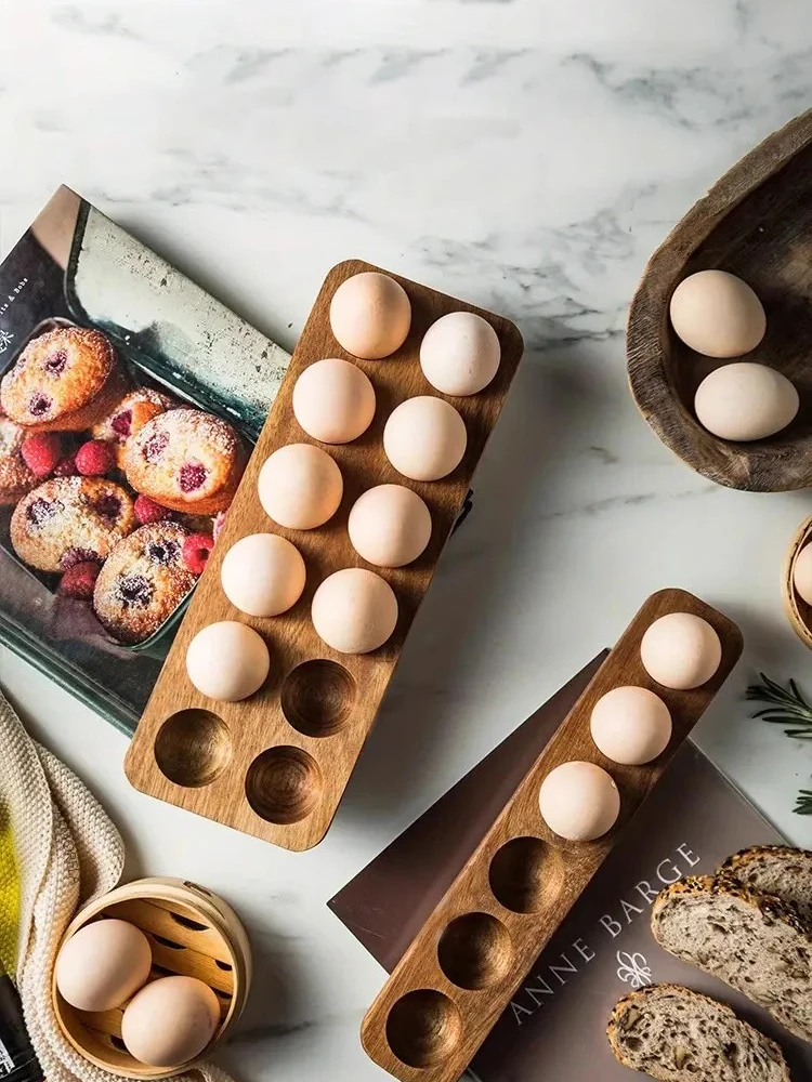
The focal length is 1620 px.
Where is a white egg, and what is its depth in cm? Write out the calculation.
Position in the image: (745, 401)
Endpoints: (694, 404), (799, 400)
Span in the image = sqrt((799 - 694)**2 + (404 - 400)**2) = 105 px
True span ~ 5.5 cm
Depth = focal length * true span / span in the image = 1620 * 5.5 / 105 = 84.9 cm
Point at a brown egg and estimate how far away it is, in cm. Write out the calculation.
Position in the image: (170, 1021)
Endpoints: (127, 1050), (213, 992)
Span in the image = sqrt((213 - 127)**2 + (1050 - 992)**2) = 104 px
True span ~ 5.6 cm
Depth = focal length * true span / span in the image = 1620 * 5.6 / 104 = 87.2 cm
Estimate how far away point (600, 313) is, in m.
0.926
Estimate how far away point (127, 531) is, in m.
0.923
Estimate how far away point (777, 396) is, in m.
0.842
